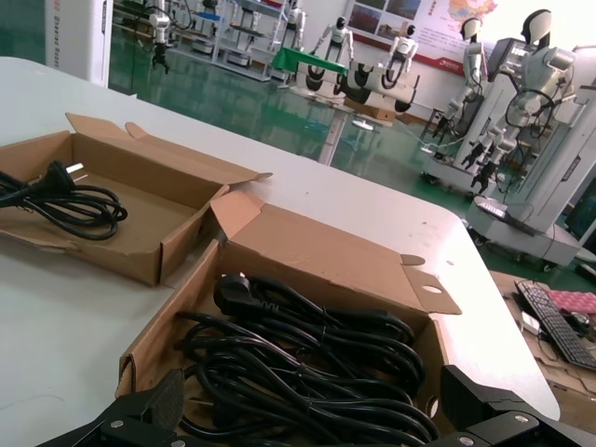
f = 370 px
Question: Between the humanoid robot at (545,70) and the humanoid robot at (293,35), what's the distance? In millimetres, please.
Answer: 3034

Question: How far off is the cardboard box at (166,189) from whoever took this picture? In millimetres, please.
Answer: 508

